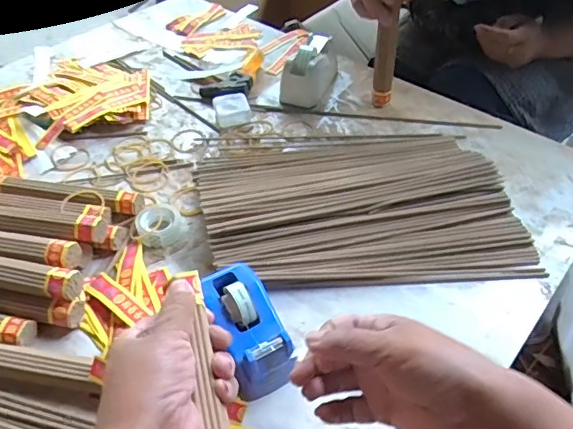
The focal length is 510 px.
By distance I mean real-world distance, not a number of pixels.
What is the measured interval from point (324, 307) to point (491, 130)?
35.9cm

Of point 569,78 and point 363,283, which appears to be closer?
point 363,283

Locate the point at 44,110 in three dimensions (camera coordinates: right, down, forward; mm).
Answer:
(-313, -135, 659)

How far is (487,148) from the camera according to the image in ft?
2.09

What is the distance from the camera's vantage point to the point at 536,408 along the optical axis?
0.911ft

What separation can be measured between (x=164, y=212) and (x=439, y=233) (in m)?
0.29

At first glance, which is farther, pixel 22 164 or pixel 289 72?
pixel 289 72

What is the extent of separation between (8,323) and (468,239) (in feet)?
1.44

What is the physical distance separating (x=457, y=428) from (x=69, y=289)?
0.33 m

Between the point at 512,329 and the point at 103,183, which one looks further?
the point at 103,183

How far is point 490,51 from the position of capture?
72.5 cm

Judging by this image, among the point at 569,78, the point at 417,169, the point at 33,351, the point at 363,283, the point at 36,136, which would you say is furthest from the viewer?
the point at 569,78

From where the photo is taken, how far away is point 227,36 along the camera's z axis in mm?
842

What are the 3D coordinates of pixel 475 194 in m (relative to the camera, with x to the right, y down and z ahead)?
(0.202, -0.022, 0.544)

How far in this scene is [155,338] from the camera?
288 millimetres

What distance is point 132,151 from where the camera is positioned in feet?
2.07

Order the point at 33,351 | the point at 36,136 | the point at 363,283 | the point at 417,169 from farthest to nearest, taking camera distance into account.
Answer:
the point at 36,136, the point at 417,169, the point at 363,283, the point at 33,351

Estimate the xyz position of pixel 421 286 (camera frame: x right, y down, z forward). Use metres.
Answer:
(0.130, 0.069, 0.493)

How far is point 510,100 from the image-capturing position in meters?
0.75

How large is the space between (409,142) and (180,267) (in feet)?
1.07

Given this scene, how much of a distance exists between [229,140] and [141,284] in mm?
244

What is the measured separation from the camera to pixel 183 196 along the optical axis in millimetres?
577

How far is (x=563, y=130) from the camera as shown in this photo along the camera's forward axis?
84.6 cm
